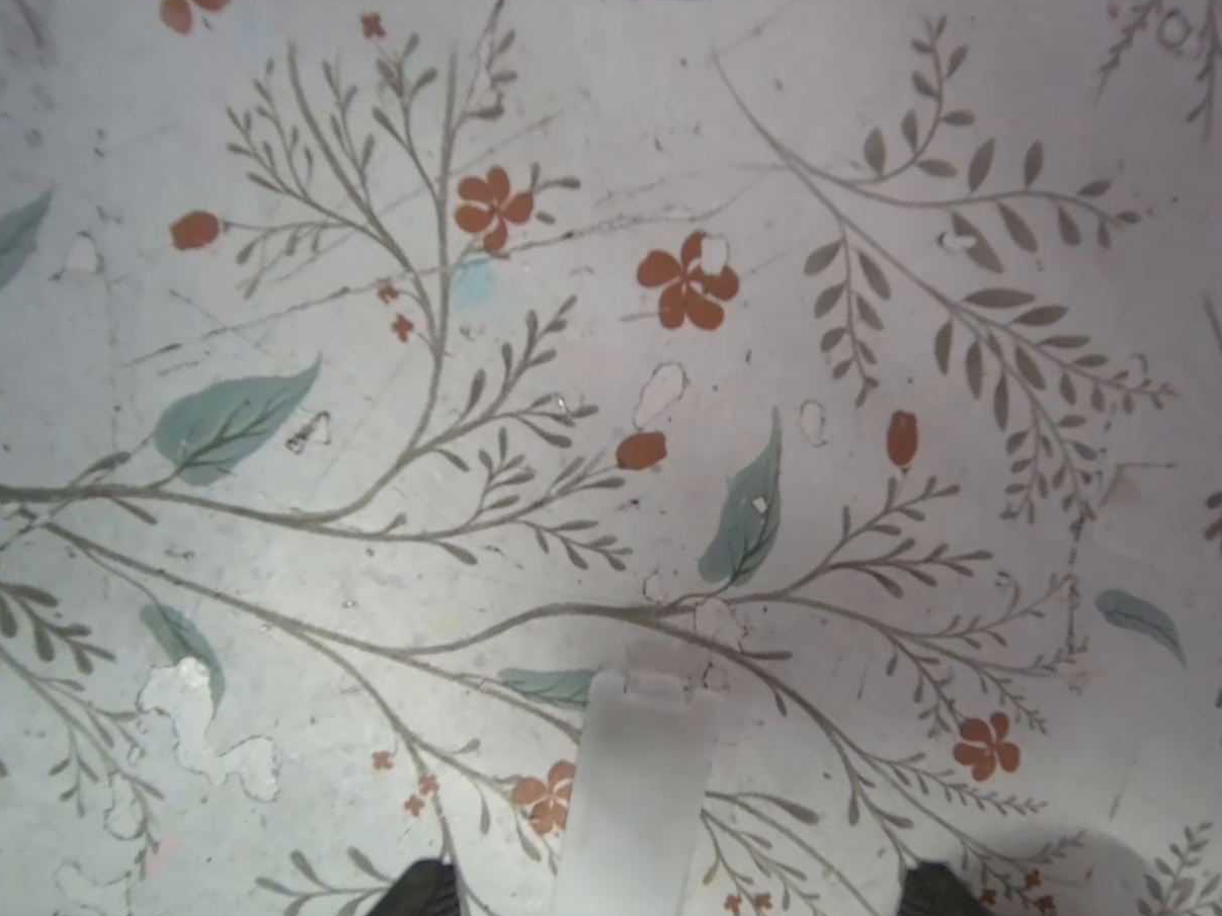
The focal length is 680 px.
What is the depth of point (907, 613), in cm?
13.4
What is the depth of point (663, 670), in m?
0.133
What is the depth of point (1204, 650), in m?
0.140
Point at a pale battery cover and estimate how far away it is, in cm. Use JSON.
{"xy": [630, 818], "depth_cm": 13.7}
